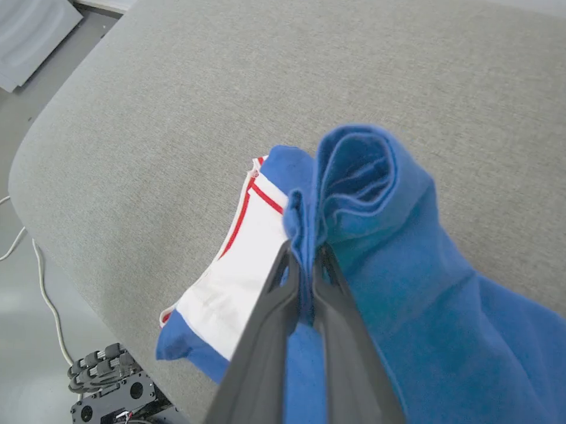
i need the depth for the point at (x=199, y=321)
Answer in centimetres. approximately 22.3 cm
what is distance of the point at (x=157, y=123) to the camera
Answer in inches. approximately 13.2 in
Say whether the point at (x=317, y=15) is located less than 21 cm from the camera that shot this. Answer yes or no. no
